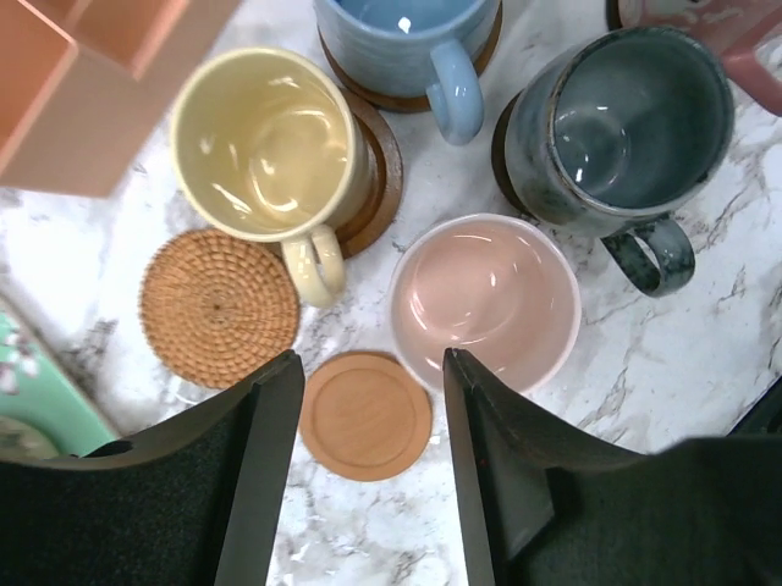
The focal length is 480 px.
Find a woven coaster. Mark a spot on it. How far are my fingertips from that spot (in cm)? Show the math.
Where the fingertips would meet: pixel (372, 359), depth ≈ 14.9 cm
Woven coaster: pixel (218, 296), depth ≈ 31.4 cm
Ahead = object depth - fingertip depth = 31.4 - 14.9 = 16.5 cm
Right of the fingertips ≈ -10.9 cm
Down from the fingertips ≈ -2.1 cm
Distance = √(ahead² + right² + down²) = √(16.5² + (-10.9)² + (-2.1)²) = 19.9 cm
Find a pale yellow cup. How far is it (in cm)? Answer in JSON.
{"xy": [270, 147], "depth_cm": 28.9}
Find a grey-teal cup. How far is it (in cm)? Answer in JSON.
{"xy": [620, 131], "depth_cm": 27.8}
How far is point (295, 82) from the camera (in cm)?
22.1
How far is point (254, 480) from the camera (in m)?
0.10
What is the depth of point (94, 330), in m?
0.33
